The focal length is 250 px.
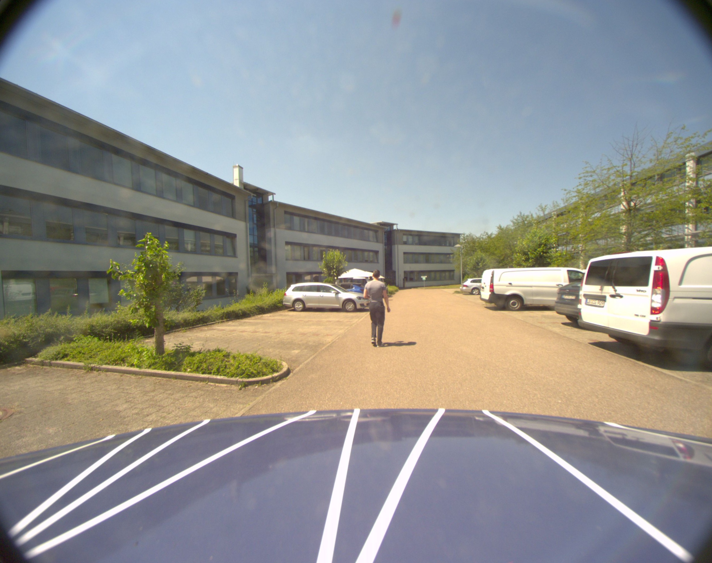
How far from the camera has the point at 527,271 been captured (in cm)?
1078

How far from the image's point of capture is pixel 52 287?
10.8 m

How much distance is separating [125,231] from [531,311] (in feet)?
68.7

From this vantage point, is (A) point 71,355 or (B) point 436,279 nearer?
(A) point 71,355

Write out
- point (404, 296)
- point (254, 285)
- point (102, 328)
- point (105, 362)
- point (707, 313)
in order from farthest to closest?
1. point (404, 296)
2. point (254, 285)
3. point (102, 328)
4. point (105, 362)
5. point (707, 313)

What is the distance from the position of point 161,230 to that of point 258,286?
7.28m

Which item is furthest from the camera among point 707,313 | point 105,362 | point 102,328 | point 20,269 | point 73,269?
point 73,269

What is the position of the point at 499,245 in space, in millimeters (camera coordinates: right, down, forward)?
(17004, -4622, 29960)

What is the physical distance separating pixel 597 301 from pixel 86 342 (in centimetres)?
1087

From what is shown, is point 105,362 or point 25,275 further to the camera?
point 25,275

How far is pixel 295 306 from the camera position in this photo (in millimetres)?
12711

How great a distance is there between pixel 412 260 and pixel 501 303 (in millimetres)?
33789

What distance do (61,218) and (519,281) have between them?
66.6ft

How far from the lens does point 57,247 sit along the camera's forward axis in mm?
10779

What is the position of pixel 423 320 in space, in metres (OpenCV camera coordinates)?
(2.60, 1.43, 9.89)

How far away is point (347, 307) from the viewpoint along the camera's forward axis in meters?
12.2

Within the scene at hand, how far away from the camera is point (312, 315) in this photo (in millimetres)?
12430

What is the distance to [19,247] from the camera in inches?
385

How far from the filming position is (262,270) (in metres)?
25.4

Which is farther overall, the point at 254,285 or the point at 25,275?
the point at 254,285

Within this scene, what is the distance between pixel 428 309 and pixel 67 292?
1689 centimetres

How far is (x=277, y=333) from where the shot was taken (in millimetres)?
8171

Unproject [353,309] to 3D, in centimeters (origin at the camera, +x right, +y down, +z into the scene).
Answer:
(-18, 124, 1222)
